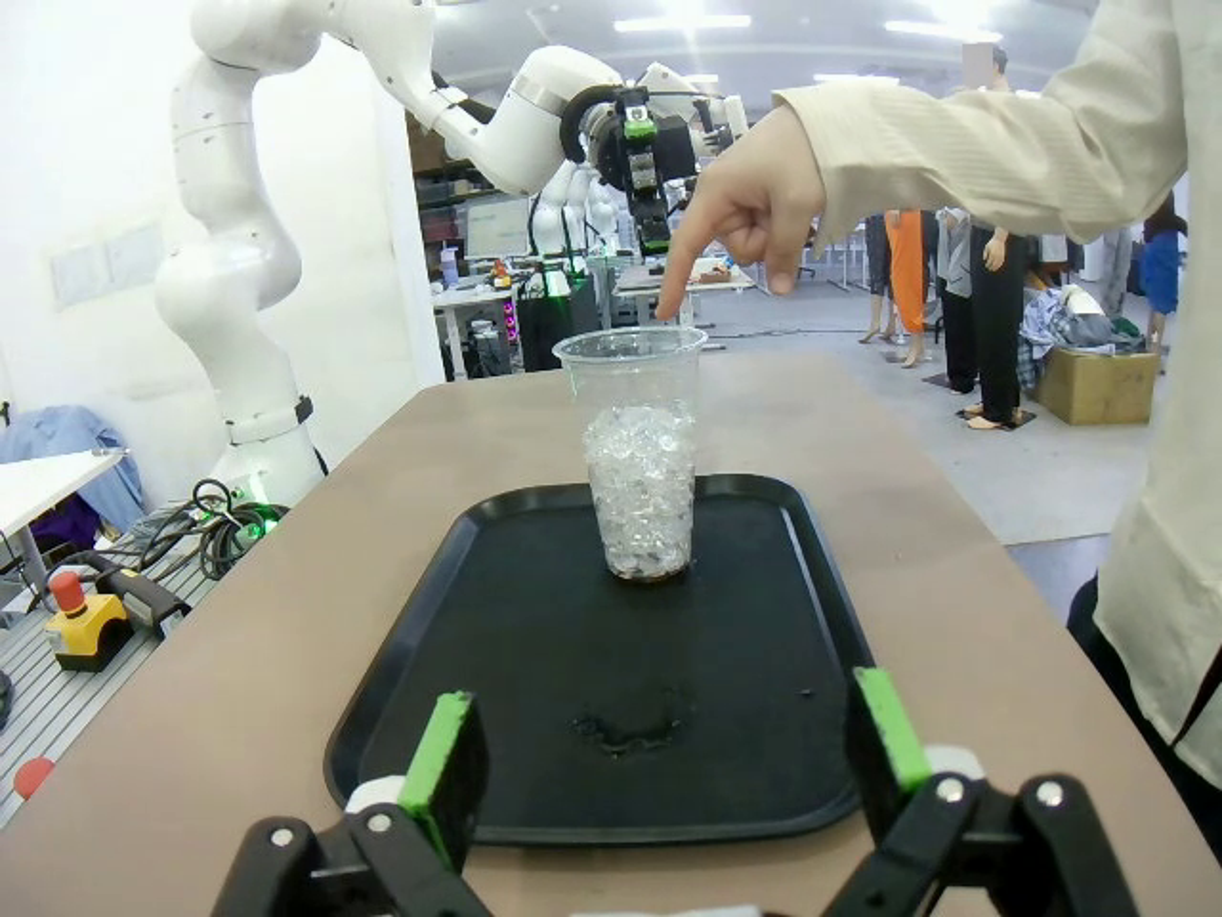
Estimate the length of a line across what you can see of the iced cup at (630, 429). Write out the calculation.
Real size ≈ 14.8 cm
Edges: (630, 329), (630, 579)
Size in pixels = 579 - 329 = 250 px
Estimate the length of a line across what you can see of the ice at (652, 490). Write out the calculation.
Real size ≈ 5.7 cm
Edges: (592, 490), (692, 490)
Size in pixels = 692 - 592 = 100 px
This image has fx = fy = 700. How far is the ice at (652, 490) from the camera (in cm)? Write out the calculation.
Depth = focal length · real size / size in pixels = 700 · 5.7 / 100 = 39.9 cm
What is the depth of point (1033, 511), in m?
2.130
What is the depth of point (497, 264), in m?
3.294
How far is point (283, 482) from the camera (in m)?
0.843
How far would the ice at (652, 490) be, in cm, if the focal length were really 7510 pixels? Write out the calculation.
Depth = focal length · real size / size in pixels = 7510 · 5.7 / 100 = 428.1 cm
